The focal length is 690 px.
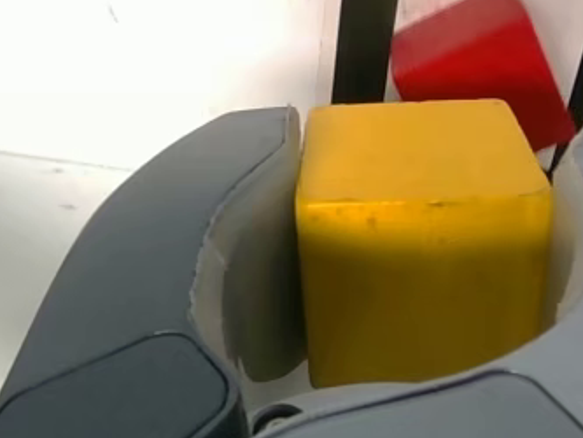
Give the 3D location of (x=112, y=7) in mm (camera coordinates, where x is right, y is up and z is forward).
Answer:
(-61, 72, 229)

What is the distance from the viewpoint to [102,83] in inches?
9.64

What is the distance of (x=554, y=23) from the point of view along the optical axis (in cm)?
21.2

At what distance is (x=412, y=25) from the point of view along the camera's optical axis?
0.711 ft

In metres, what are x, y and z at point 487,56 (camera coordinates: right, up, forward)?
(0.053, 0.044, 0.181)

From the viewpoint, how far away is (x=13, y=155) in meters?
0.267

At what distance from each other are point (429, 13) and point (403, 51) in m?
0.024

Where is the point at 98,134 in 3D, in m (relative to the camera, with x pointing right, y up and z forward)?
(-0.072, 0.032, 0.257)

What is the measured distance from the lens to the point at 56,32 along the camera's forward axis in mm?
237

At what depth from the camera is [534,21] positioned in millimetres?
213

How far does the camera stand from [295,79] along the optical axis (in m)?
0.234

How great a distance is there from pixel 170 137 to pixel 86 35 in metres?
0.046

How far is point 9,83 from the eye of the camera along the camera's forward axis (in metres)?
0.250

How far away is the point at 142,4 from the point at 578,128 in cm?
15.4

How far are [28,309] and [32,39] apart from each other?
0.129 metres

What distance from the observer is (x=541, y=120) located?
0.187 meters
